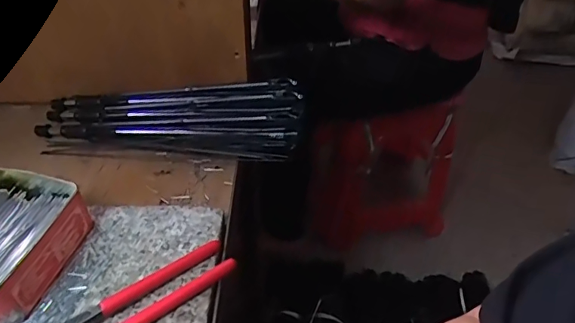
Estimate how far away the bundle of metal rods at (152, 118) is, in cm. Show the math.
Opposite edges: (34, 127), (300, 125)
True size ≈ 31.6 cm
Size in pixels = sqrt((300 - 34)^2 + (127 - 125)^2) = 266 px
Focal length ≈ 470 px
Depth = focal length * true size / size in pixels = 470 * 31.6 / 266 = 55.8 cm
